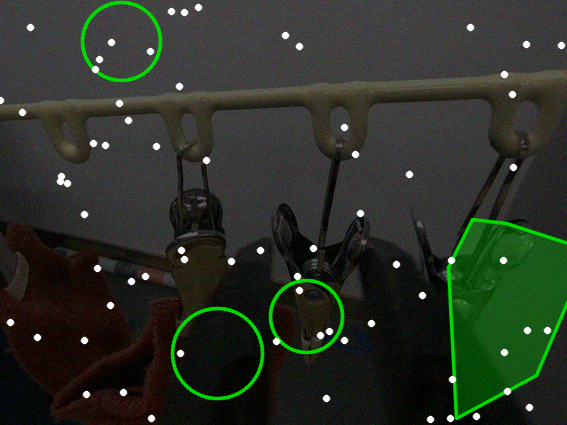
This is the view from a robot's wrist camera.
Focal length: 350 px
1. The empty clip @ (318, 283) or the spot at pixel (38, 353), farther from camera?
The spot at pixel (38, 353)
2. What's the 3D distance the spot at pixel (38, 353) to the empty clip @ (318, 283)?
12.2cm
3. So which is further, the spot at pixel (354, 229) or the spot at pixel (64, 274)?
The spot at pixel (64, 274)
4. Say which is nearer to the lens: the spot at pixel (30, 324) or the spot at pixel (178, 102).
The spot at pixel (178, 102)
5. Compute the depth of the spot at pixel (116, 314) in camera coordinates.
18.8cm
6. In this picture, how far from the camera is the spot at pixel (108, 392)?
12.0cm
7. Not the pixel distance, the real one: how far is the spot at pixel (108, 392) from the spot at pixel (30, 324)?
5.5cm
